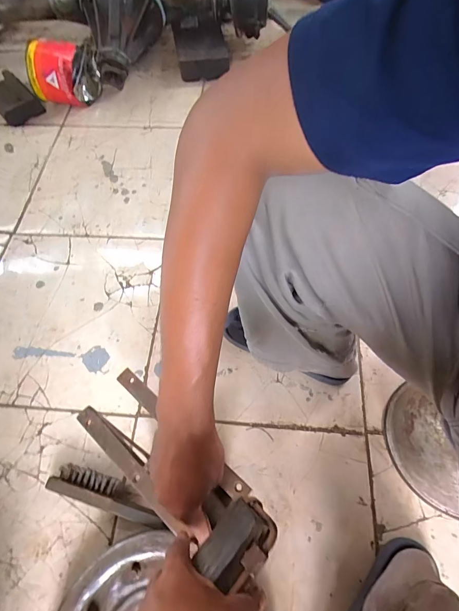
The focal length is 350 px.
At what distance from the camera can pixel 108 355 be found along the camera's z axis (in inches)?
26.81

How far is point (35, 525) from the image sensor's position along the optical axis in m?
0.559

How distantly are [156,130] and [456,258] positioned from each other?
35.40 inches

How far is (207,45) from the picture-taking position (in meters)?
1.002

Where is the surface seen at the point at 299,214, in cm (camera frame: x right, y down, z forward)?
(5.2, -6.7, 25.7)

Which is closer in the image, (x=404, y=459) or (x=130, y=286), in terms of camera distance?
(x=404, y=459)

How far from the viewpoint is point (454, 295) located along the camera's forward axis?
33.0cm

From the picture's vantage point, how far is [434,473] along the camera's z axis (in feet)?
1.615

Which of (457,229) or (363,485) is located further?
(363,485)

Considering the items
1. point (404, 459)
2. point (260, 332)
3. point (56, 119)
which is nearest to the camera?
point (260, 332)

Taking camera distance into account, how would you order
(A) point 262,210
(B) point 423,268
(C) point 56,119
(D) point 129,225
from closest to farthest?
(A) point 262,210 → (B) point 423,268 → (D) point 129,225 → (C) point 56,119

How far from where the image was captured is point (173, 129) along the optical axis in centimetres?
96.5

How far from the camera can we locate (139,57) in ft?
3.432

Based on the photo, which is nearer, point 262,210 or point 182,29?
point 262,210

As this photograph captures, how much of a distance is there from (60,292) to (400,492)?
2.443 ft

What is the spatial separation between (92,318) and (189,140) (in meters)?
0.563

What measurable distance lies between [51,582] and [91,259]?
0.587m

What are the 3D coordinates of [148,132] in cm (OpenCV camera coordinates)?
(-22.6, -48.4, 96.9)

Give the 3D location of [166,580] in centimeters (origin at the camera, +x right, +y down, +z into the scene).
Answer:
(-4.2, 18.1, 22.9)

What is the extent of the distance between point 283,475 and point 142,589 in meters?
0.258

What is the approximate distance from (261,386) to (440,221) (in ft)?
1.423

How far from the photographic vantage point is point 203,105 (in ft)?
0.752

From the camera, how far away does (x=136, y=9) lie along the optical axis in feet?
3.103
